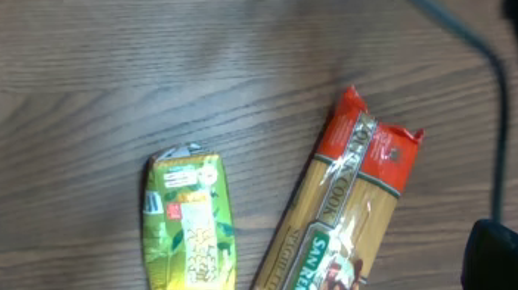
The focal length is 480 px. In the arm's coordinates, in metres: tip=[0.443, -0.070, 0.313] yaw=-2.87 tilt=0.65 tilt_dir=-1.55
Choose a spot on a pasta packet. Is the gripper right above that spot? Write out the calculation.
Pasta packet: pixel (191, 256)
Where the gripper would land: (135, 179)
Offset right in the image ≈ 0.043 m
Offset up in the image ≈ -0.058 m
Image right, in the arm's axes = (cos(yaw), sin(yaw)) = (cos(-2.87), sin(-2.87)) = (-0.963, -0.268)
Image up, in the arm's axes = (-sin(yaw), cos(yaw)) = (0.268, -0.963)
Move = offset right × image right + offset up × image up = 0.043 × (-0.963, -0.268) + (-0.058) × (0.268, -0.963) = (-0.057, 0.044) m
Goal = tip + move = (0.443, -0.070) + (-0.057, 0.044) = (0.386, -0.026) m
Distance to move = √((-0.057)² + 0.044²) = 0.072 m
Lined up (within 0.02 m)? 0.072 ≥ 0.02, so no
